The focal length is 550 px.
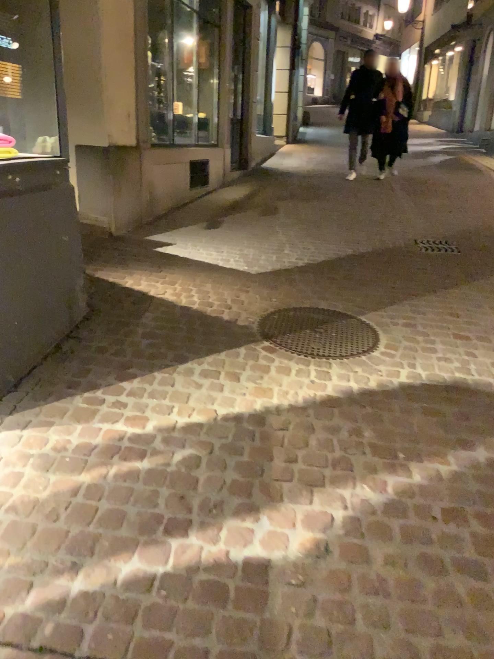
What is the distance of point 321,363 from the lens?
2797mm

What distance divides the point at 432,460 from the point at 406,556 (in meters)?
0.53

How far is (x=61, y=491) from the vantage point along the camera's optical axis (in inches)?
73.3

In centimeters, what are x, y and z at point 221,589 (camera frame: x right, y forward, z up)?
(-7, 153, -75)

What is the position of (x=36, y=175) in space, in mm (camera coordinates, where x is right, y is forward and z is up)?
(-999, 2602, 700)

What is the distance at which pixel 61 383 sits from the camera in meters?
2.49

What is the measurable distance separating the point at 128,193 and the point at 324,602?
13.6 feet

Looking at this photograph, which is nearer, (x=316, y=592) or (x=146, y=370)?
(x=316, y=592)

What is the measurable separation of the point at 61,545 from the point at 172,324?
1.62 m

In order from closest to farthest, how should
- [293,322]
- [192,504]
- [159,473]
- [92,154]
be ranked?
[192,504] → [159,473] → [293,322] → [92,154]

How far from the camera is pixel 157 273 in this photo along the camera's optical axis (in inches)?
154

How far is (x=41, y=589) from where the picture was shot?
150 cm

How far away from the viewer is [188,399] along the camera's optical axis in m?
2.42

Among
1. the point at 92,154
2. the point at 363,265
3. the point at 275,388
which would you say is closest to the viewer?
the point at 275,388

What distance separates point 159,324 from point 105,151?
90.5 inches

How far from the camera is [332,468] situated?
80.3 inches

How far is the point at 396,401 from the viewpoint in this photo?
8.19ft

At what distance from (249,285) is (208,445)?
1805mm

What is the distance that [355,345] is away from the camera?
3.01m

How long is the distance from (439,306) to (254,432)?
192 cm

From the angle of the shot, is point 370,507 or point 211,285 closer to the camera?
point 370,507

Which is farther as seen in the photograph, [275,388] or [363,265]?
[363,265]

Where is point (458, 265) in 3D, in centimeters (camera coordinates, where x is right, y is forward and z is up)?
(171, 441, 46)
